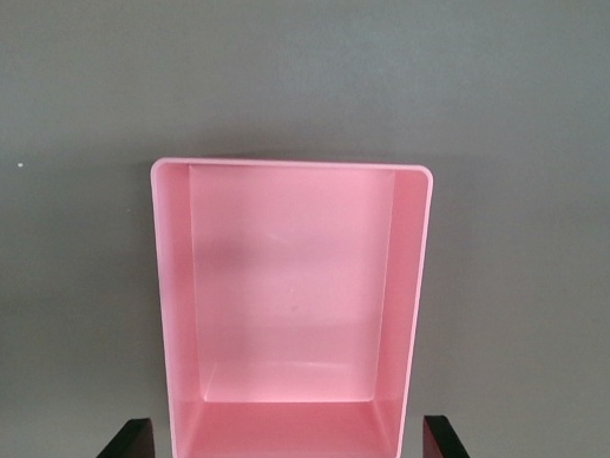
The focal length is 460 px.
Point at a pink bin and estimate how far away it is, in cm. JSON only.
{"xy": [290, 261], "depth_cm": 51.6}
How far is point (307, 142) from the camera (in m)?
0.47
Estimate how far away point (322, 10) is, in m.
0.44
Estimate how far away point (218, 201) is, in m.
0.49
